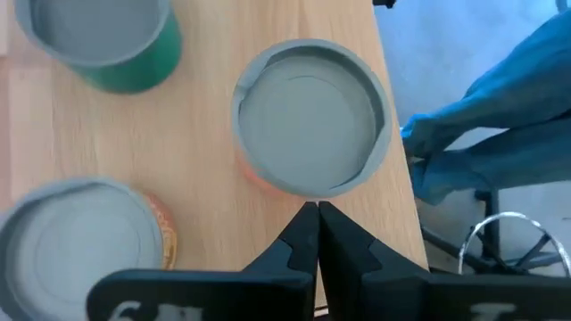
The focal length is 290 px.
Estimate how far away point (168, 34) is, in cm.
14.6
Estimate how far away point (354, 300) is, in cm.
6.3
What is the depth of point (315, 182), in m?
0.12
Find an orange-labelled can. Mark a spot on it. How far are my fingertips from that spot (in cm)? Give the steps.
Where the fingertips would meet: pixel (314, 213), depth: about 11.0 cm
Orange-labelled can: pixel (310, 118), depth: about 12.9 cm
Forward = object depth - fingertip depth = 12.9 - 11.0 = 1.9 cm
Right of the fingertips: about 0.0 cm
Down from the fingertips: about -3.9 cm
Distance = sqrt(forward^2 + right^2 + down^2) = sqrt(1.9^2 + 0.0^2 + (-3.9)^2) = 4.3 cm
